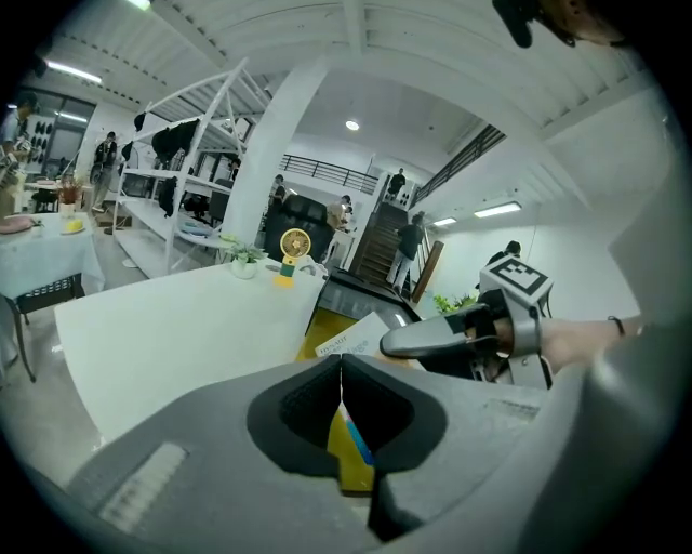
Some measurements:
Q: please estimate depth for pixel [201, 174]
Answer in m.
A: 4.309 m
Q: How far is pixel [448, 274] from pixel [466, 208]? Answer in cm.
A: 183.6 cm
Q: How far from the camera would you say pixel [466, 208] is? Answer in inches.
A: 134.6 in
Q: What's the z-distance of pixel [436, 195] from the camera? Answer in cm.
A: 383.5 cm
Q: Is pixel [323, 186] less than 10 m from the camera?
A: Yes
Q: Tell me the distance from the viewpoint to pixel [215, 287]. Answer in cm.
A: 28.0 cm
